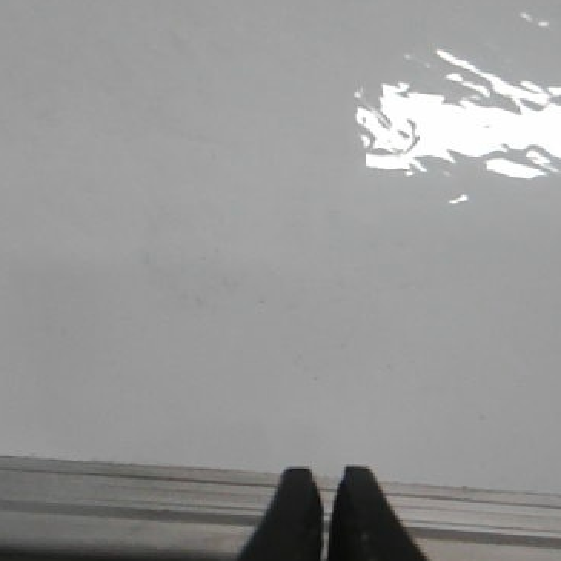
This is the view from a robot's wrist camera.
Q: Panning which way, right or left, would be sensible if you want the board at (146, 246) centred in the shot?
A: Left
Q: To push the frame strip at (69, 506) away from the gripper, which side of it should your hand go on, left or right, as seen from the camera?
A: Right
